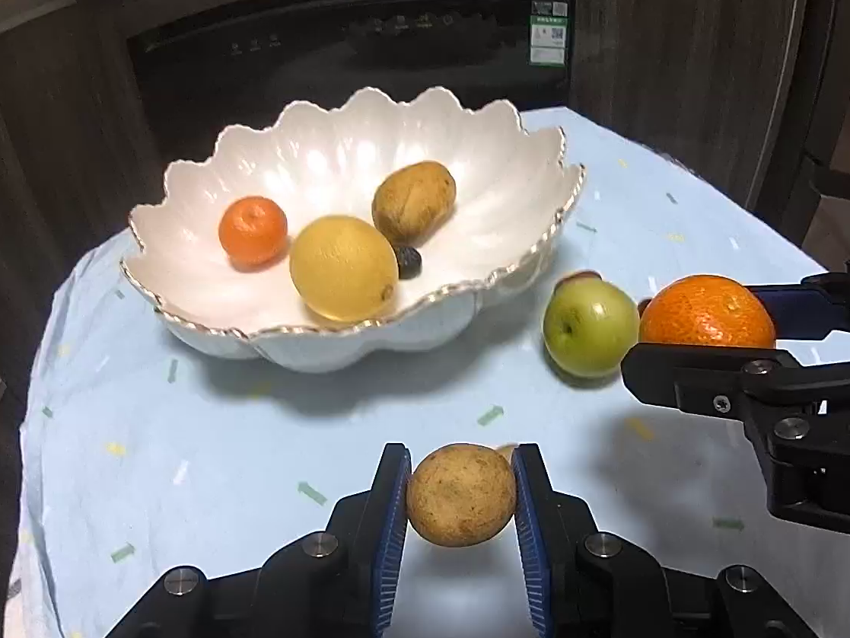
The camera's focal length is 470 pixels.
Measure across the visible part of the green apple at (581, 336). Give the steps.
True size ≈ 5.0 cm
Endpoints: (560, 371), (614, 284)
Apparent size = √((614 − 560)² + (371 − 284)²) = 102 px
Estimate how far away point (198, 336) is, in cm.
17.9
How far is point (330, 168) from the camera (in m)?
0.355
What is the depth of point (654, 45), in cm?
46.5
